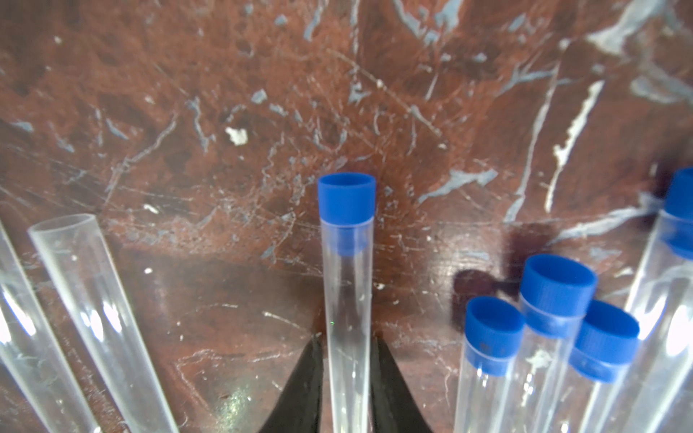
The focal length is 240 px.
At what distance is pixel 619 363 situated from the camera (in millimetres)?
70

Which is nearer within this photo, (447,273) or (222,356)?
(447,273)

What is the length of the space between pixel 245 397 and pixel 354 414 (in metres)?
0.05

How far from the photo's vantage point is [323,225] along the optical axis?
0.08 meters

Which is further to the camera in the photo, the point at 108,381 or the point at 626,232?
the point at 108,381

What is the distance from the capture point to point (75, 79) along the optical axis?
0.07 m

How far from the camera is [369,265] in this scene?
8.2 cm

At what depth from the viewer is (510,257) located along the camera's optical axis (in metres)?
0.08

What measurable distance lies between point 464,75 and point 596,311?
0.08 metres

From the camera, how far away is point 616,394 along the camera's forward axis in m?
0.09

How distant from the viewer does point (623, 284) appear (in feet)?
0.25

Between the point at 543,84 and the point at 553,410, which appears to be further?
the point at 553,410

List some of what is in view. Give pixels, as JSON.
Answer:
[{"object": "blue stopper", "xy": [347, 196]}, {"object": "clear test tube", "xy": [348, 300]}]

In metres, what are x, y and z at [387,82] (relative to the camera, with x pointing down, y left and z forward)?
(-0.032, -0.011, 0.064)

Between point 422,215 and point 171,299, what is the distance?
101 mm

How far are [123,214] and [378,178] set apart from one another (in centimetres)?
9.0

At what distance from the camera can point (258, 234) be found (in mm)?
83

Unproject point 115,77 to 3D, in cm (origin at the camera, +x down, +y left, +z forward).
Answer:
(-3.7, 6.6, 7.0)
